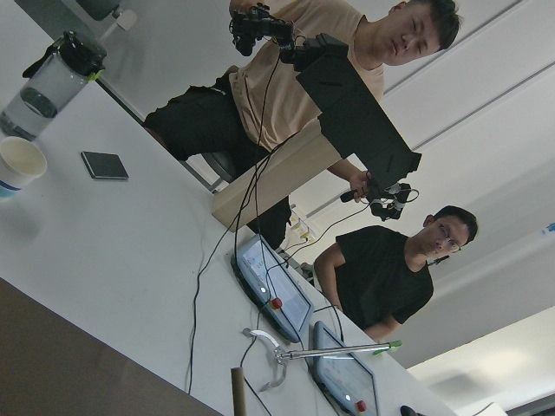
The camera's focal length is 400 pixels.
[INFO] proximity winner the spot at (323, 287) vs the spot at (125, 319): the spot at (125, 319)
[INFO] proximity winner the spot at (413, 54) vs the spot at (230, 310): the spot at (230, 310)
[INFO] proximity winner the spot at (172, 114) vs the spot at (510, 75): the spot at (172, 114)
